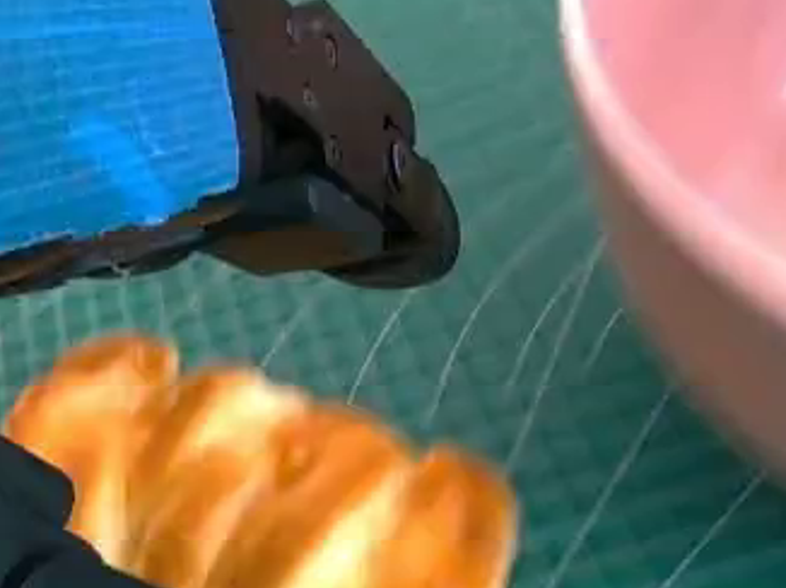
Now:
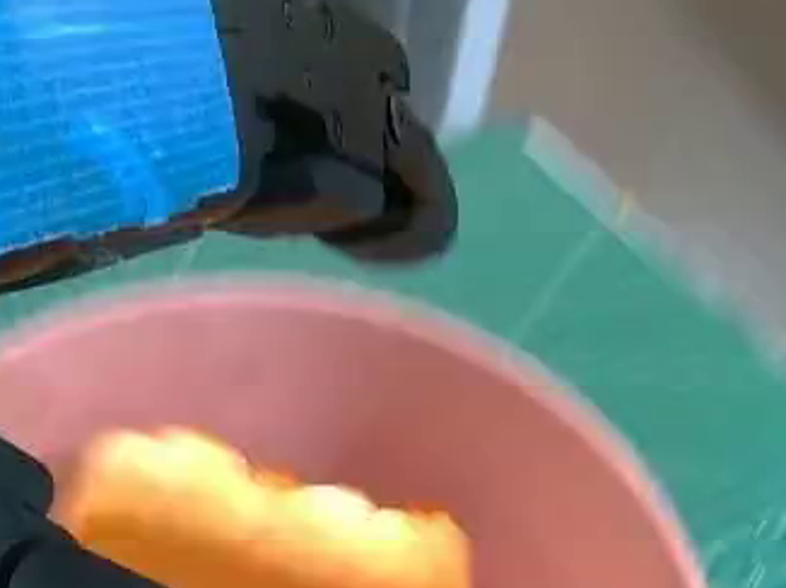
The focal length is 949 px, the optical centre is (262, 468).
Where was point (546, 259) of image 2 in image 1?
out of view
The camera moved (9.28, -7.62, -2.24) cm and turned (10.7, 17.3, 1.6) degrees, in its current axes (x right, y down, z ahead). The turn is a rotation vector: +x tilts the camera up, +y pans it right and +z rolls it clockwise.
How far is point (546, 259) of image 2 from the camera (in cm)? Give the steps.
Same point in image 1: out of view, so can't triangulate
Estimated depth: about 43.2 cm
